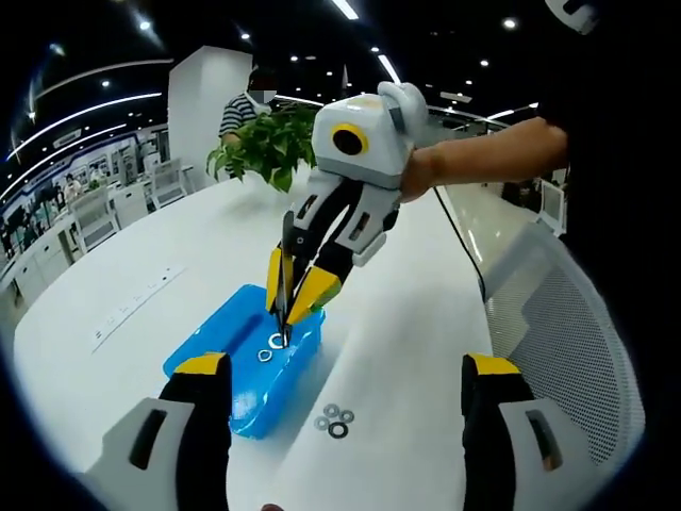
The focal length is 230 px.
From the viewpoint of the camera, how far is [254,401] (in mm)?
189

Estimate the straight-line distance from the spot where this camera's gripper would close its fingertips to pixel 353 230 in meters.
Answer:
0.095

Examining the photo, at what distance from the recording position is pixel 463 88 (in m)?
3.563

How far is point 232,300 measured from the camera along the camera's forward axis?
255 millimetres

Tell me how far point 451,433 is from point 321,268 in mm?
216

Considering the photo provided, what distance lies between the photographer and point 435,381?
220 mm

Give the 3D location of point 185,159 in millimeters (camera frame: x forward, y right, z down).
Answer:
(2411, -2299, -1408)

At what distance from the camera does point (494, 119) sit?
13.556 ft

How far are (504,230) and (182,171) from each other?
442.7cm

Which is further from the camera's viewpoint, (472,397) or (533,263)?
(533,263)

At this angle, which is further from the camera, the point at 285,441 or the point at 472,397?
the point at 285,441

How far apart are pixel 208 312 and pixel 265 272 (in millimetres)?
134

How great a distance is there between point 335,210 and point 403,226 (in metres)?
0.438

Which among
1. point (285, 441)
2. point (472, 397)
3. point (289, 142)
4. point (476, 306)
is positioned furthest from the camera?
point (289, 142)

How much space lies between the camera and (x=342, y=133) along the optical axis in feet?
0.455

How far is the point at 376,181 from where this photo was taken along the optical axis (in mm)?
172

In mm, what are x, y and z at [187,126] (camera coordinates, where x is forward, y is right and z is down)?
(2189, -2226, -1847)

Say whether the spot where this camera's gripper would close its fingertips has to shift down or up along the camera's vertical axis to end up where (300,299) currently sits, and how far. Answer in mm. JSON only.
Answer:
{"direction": "up", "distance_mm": 29}

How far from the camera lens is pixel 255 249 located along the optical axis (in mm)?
467

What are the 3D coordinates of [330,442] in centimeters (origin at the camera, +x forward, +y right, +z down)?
(16.1, -1.4, 17.7)

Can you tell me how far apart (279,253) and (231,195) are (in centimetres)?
84.8

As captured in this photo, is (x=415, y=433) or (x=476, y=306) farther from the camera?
(x=476, y=306)

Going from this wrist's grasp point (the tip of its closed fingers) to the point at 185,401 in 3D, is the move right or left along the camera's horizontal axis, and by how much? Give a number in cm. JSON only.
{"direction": "left", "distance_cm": 6.2}

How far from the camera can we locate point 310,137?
61.2cm

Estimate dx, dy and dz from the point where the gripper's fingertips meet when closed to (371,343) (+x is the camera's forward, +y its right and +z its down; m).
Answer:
(0.158, 0.030, 0.052)

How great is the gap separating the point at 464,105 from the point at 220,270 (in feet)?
20.823

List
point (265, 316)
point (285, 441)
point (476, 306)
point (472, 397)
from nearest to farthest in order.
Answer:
point (472, 397) → point (285, 441) → point (265, 316) → point (476, 306)
